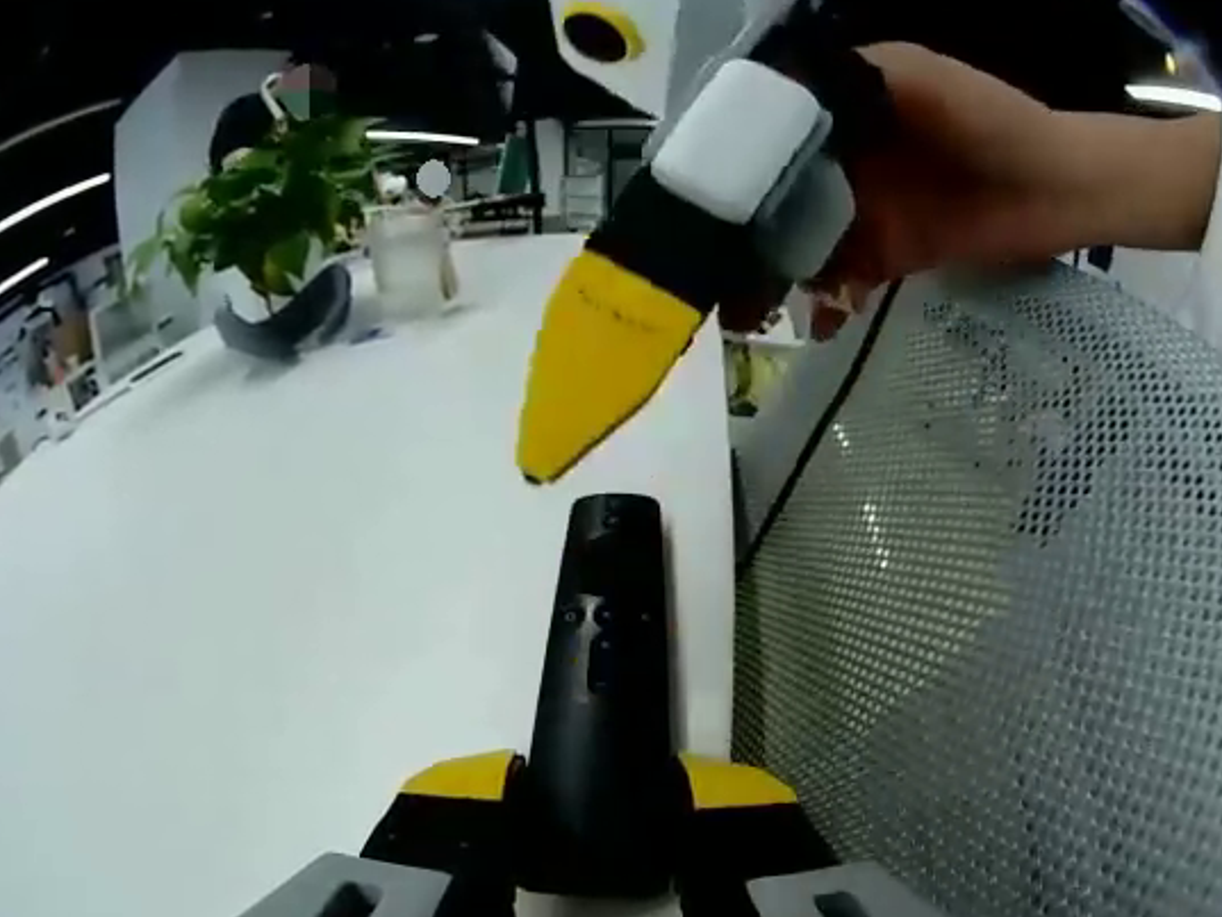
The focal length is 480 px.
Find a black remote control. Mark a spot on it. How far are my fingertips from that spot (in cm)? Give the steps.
Where the fingertips would meet: pixel (593, 696), depth ≈ 12.4 cm
Black remote control: pixel (601, 781), depth ≈ 9.9 cm
Ahead = object depth - fingertip depth = 9.9 - 12.4 = -2.5 cm
Right of the fingertips ≈ 0.2 cm
Down from the fingertips ≈ 1.2 cm
Total distance = √(ahead² + right² + down²) = √((-2.5)² + 0.2² + 1.2²) = 2.8 cm
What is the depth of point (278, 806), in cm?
10.5
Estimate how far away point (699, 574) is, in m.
0.18
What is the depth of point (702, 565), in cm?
18.7
